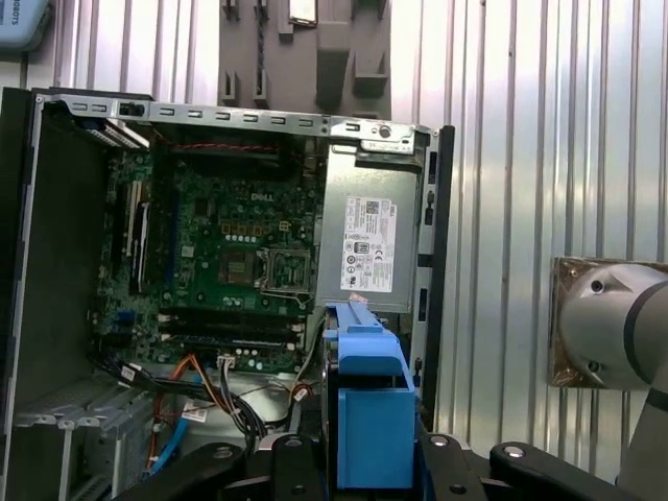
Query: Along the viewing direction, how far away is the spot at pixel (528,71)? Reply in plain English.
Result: The spot at pixel (528,71) lies at roughly 52.0 cm from the camera.
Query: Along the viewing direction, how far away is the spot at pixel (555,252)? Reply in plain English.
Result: The spot at pixel (555,252) lies at roughly 51.5 cm from the camera.
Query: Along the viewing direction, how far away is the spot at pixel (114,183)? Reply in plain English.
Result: The spot at pixel (114,183) lies at roughly 47.9 cm from the camera.
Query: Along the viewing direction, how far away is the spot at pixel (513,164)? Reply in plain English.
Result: The spot at pixel (513,164) lies at roughly 51.6 cm from the camera.
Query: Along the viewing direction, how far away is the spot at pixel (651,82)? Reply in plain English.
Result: The spot at pixel (651,82) lies at roughly 52.6 cm from the camera.
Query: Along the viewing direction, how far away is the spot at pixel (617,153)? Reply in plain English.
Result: The spot at pixel (617,153) lies at roughly 52.1 cm from the camera.
